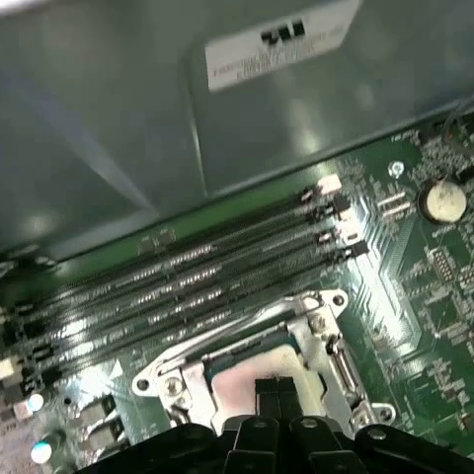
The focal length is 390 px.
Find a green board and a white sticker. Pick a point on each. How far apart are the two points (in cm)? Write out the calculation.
Green board: at (453, 296), depth ≈ 18.6 cm
White sticker: at (280, 45), depth ≈ 7.4 cm
Gap across the image ≈ 11.1 cm
Depth gap = 18.6 - 7.4 = 11.2 cm
Total distance = √(gap across the image² + depth gap²) = √(11.1² + 11.2²) = 15.8 cm
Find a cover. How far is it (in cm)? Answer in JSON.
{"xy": [329, 341], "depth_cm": 17.4}
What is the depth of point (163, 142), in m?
0.10
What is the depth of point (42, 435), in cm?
16.3
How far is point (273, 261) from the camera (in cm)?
17.8
